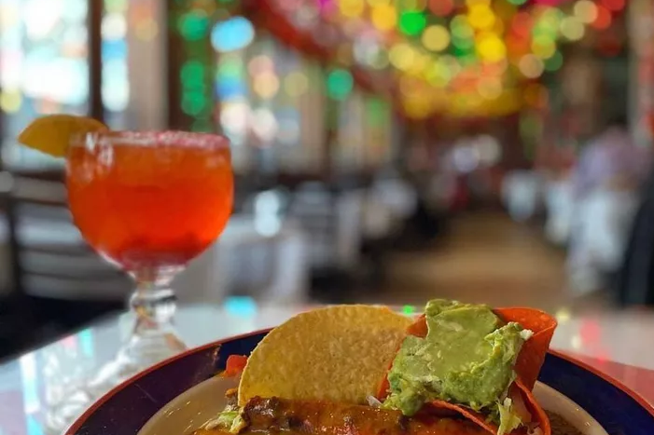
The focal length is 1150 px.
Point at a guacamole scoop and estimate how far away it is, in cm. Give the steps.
Pixel: (460, 363)
Opposite edges: (389, 374), (520, 350)
Size in the image = √((520 - 389)² + (374 - 350)²) = 133 px
Physical size ≈ 6.5 cm
Distance = focal length · physical size / size in the image = 1150 · 6.5 / 133 = 56.2 cm
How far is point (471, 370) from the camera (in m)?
0.55
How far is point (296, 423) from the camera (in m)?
0.57
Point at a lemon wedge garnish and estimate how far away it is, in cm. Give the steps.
Pixel: (57, 132)
Opposite edges: (18, 141), (103, 122)
Size in the image = √((103 - 18)² + (141 - 122)²) = 87 px
Physical size ≈ 5.5 cm
Distance = focal length · physical size / size in the image = 1150 · 5.5 / 87 = 72.7 cm
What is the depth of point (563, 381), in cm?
61.5
